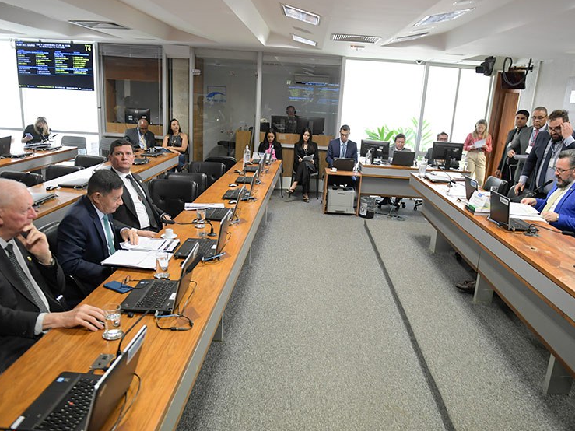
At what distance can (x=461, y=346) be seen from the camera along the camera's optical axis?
3.31 metres

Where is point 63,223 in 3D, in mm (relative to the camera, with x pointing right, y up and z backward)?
(-1347, -49, -2690)

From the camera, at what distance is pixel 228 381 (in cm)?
277

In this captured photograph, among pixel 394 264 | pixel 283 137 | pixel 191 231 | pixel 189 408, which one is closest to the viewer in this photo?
pixel 189 408

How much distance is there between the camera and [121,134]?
8806mm

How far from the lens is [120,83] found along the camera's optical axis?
8812mm

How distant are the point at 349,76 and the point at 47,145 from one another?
5.71 meters

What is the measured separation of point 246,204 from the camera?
4377 mm

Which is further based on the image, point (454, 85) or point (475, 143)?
point (454, 85)

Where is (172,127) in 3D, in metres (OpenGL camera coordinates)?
(-2.10, 1.61, -8.12)

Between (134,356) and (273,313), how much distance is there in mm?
2324

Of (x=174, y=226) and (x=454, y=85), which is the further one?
(x=454, y=85)

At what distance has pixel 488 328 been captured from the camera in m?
3.59

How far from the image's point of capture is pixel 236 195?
440 cm

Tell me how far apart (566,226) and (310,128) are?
18.8 ft

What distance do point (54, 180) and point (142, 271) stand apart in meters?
2.66

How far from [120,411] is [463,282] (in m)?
3.80

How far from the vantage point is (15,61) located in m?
8.71

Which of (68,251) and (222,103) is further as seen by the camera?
(222,103)

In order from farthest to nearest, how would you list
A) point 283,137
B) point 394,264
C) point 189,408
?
1. point 283,137
2. point 394,264
3. point 189,408

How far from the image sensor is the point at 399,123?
9.29m

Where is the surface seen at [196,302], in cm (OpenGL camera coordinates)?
(-46, -44, -226)

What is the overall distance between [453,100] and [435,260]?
5.12 metres
